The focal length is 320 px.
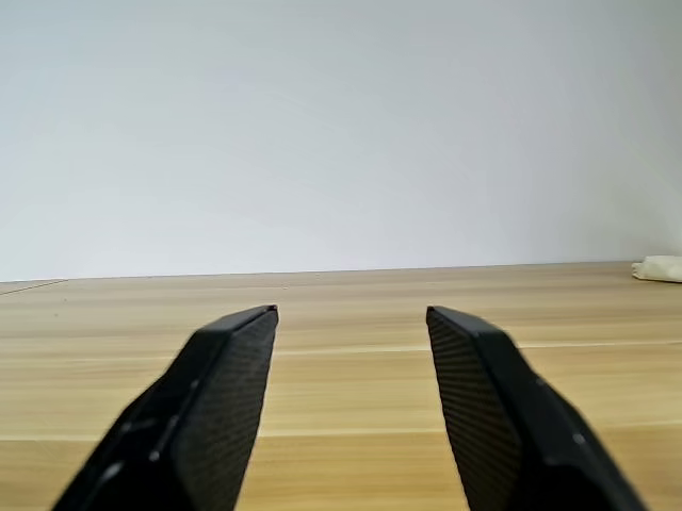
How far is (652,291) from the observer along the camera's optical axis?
18.30 inches

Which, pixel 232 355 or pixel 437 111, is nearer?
pixel 232 355

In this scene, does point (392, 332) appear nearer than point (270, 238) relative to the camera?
Yes

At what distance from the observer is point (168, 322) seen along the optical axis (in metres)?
0.402

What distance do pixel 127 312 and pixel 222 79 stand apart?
0.379 meters

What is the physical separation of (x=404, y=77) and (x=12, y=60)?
0.617m

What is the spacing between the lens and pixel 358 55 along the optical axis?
0.506m

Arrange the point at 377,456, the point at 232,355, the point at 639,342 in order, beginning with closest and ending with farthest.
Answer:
the point at 232,355 < the point at 377,456 < the point at 639,342

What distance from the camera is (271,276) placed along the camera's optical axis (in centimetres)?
57.6

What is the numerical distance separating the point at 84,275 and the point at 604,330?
0.797m

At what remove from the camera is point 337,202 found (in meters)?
0.570

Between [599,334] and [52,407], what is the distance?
497 mm

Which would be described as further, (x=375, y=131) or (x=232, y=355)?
(x=375, y=131)

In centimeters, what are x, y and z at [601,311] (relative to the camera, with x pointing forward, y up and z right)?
(39.3, -4.3, 31.2)

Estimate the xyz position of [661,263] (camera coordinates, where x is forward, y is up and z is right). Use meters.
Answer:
(0.509, 0.020, 0.503)

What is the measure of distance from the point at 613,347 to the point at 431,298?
201 millimetres

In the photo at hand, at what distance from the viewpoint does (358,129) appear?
0.537 m

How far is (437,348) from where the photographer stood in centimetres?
9.4

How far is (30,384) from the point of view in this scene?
0.274 metres

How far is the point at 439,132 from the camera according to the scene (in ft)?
1.787

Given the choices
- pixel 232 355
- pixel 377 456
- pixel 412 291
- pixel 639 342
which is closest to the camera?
pixel 232 355

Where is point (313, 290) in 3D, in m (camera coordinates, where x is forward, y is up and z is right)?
(0.498, -0.022, -0.048)

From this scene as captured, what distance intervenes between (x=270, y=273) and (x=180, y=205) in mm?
189
